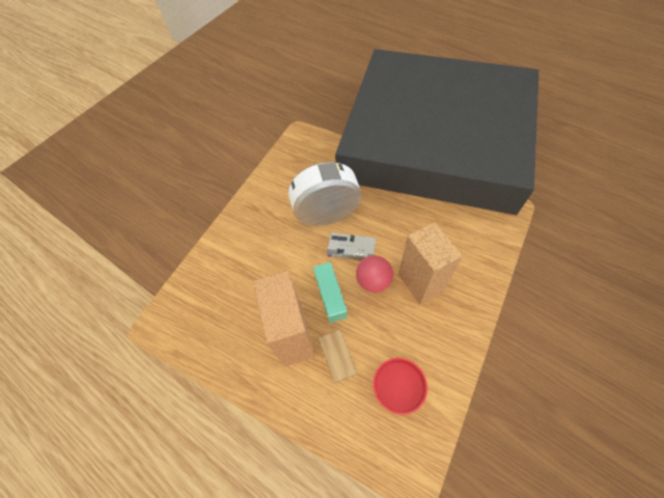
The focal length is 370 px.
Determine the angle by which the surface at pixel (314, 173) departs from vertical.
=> 79 deg
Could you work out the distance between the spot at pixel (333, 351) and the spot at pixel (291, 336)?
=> 9 centimeters
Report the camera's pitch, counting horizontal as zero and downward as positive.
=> 61 deg
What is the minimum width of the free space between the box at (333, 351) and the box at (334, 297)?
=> 1 centimeter
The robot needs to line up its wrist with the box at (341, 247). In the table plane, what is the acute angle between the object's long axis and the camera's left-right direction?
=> 9 deg
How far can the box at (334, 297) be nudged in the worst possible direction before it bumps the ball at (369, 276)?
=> 2 centimeters
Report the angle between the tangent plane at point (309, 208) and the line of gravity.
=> 0 deg
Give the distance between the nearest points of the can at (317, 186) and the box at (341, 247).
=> 2 centimeters
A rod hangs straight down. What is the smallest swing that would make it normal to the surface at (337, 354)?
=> 0 deg
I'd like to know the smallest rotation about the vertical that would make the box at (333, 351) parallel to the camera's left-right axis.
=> 69 deg
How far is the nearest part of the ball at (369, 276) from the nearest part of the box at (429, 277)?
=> 1 centimeter
